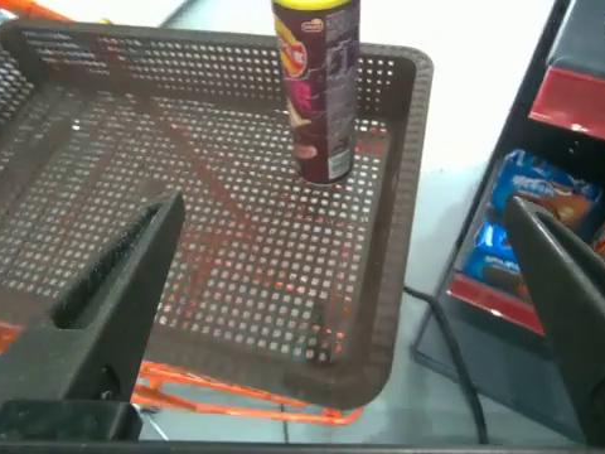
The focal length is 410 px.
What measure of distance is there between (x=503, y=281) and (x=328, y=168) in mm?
398

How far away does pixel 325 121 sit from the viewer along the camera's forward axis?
35.5 cm

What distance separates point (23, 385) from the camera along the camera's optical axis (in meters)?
0.069

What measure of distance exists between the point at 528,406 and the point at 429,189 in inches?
27.25

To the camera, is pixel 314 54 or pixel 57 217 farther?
pixel 57 217

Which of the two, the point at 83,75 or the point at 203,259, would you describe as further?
the point at 83,75

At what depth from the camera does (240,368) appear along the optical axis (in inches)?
11.51

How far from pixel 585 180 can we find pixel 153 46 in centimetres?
65.7

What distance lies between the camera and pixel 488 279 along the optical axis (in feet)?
2.162

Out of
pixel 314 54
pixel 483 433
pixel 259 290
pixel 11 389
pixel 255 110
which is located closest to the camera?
pixel 11 389

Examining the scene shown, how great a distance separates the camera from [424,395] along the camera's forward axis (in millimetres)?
1060

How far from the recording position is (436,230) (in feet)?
4.236

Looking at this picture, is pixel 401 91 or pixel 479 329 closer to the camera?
pixel 401 91

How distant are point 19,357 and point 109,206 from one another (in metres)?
0.423

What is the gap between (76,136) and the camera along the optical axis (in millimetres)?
519

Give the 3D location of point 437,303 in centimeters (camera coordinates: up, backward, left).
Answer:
(-20.3, -108.7, -36.2)

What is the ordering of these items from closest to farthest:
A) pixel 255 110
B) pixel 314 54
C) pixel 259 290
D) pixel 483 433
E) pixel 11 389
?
pixel 11 389 → pixel 314 54 → pixel 259 290 → pixel 255 110 → pixel 483 433

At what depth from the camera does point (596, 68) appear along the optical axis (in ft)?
1.012

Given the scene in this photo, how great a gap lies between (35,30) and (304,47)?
422mm

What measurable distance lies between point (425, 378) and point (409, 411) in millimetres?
95

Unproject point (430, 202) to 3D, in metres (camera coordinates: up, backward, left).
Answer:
(0.080, -1.339, -0.419)

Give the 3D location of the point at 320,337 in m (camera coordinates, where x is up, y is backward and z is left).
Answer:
(-0.097, -0.362, -0.016)

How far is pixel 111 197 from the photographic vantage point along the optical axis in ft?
1.533
